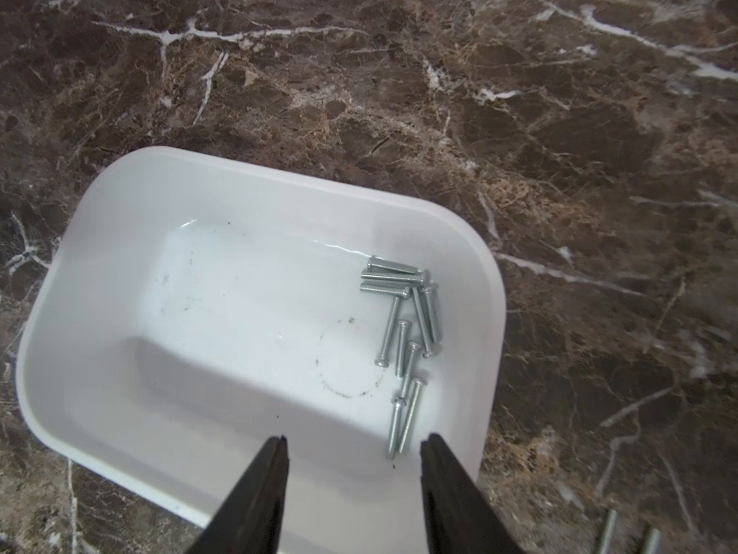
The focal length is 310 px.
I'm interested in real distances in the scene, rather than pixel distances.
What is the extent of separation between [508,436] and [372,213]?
5.73 inches

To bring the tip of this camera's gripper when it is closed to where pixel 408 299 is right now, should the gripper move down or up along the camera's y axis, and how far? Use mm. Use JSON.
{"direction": "up", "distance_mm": 37}

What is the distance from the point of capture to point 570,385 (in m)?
0.192

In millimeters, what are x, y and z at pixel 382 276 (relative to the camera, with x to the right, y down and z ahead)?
(9, 0, 215)

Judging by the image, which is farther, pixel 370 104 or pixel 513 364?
pixel 370 104

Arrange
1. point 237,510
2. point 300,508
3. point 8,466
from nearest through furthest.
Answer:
point 237,510 → point 300,508 → point 8,466

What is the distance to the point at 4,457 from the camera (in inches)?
8.63

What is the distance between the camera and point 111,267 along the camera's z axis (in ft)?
0.640

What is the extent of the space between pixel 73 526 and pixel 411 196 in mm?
323

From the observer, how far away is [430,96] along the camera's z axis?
9.55 inches

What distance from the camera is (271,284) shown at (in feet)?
0.730

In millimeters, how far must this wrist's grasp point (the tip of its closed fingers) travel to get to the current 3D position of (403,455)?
112

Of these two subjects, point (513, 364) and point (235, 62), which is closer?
point (513, 364)

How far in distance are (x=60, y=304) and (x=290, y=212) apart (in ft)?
0.465

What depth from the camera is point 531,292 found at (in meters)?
0.206

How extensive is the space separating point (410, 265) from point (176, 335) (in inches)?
7.00

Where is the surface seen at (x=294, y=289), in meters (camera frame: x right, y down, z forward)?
(-0.054, 0.008, 0.220)

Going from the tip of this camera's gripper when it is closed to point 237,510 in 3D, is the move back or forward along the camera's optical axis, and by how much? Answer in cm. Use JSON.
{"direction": "back", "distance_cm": 3.1}

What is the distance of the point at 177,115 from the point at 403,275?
24.1cm

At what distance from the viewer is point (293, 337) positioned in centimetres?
21.3

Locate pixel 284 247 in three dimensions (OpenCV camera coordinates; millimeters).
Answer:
(-63, -21, 228)

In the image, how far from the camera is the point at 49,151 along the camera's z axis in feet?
0.906

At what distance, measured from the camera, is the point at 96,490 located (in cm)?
20.7

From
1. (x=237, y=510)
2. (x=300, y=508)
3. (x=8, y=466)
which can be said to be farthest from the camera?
(x=8, y=466)

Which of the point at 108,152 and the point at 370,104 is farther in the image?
the point at 108,152

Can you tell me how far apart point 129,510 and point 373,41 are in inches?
14.77

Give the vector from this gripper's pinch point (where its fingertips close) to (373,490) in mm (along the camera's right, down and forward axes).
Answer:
(8, 70, 95)
